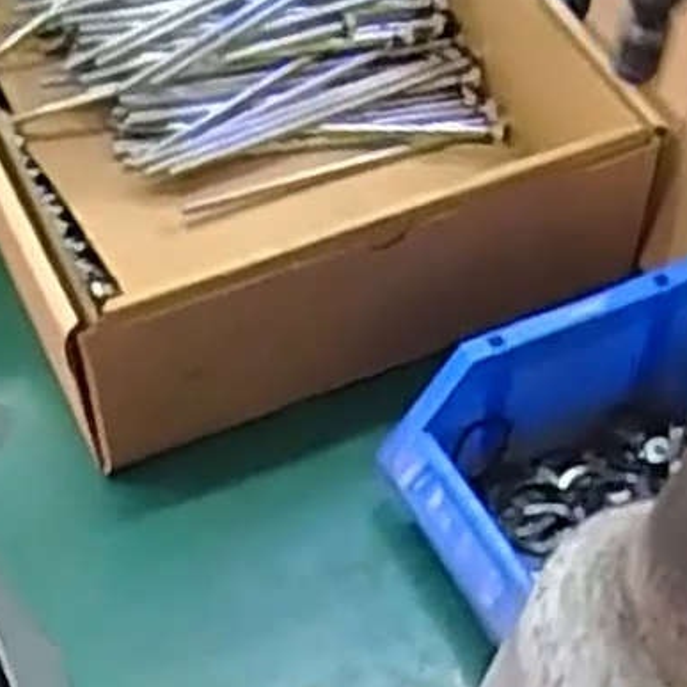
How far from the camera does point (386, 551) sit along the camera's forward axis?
1.767 ft

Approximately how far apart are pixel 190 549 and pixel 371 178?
0.636 ft

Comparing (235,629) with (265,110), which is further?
(265,110)

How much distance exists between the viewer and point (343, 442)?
0.572 meters

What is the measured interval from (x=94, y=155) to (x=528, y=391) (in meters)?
0.230

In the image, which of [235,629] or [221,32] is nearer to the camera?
[235,629]

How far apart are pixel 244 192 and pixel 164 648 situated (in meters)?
0.208

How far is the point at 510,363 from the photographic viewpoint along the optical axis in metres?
0.527

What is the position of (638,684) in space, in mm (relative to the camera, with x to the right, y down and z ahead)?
(42, 49, 193)

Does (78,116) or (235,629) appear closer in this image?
(235,629)

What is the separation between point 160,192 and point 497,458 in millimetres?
190

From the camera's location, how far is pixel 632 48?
37.4 centimetres

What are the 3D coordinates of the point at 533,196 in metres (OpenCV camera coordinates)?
(0.077, -0.060, 0.556)

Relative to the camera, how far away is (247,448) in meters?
0.576

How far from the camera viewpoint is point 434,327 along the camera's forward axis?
60.5 cm

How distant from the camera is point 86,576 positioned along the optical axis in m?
0.522

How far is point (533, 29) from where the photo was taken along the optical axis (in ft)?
2.090

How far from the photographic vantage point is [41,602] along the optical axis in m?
0.512

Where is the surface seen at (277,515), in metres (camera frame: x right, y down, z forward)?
(-0.027, 0.071, 0.549)

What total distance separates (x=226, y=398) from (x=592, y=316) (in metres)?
0.155

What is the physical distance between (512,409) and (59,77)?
272 mm
